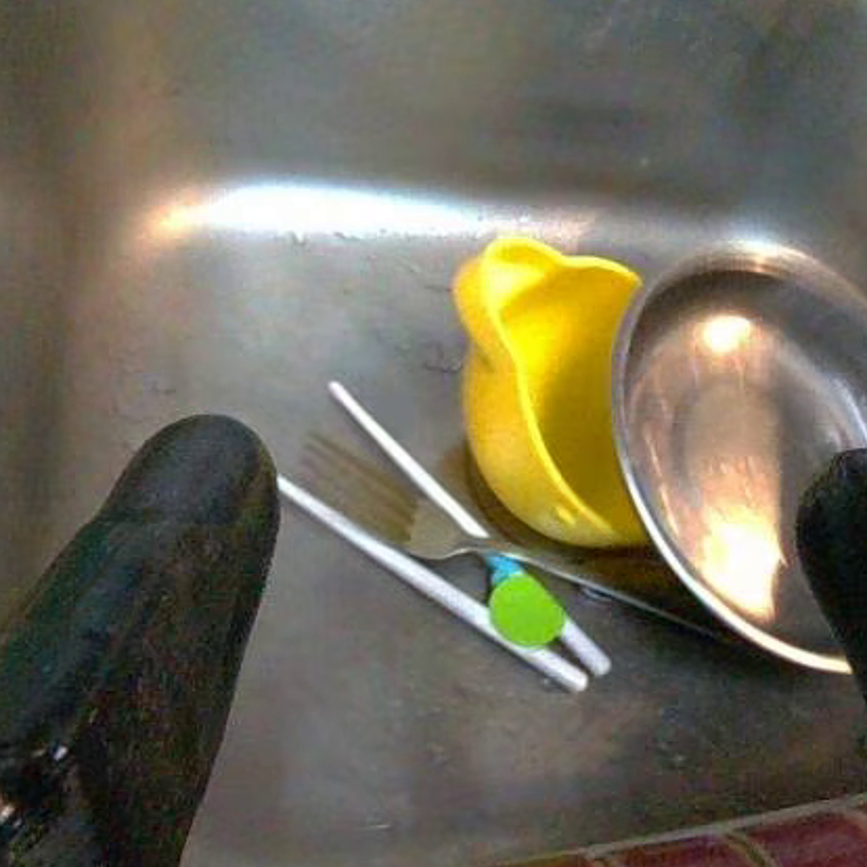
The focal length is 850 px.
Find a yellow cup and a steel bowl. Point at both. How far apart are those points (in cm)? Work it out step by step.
Yellow cup: pixel (530, 396), depth ≈ 26.6 cm
Steel bowl: pixel (759, 459), depth ≈ 29.2 cm
Gap in the image plane ≈ 8.3 cm
Depth gap = 29.2 - 26.6 = 2.6 cm
Straight-line distance = √(gap in the image plane² + depth gap²) = √(8.3² + 2.6²) = 8.7 cm
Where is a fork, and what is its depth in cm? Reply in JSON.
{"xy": [384, 505], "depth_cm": 29.4}
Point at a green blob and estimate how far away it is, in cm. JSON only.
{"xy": [526, 612], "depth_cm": 28.2}
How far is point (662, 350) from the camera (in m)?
0.287
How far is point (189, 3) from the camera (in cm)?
28.3
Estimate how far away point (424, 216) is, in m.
0.375
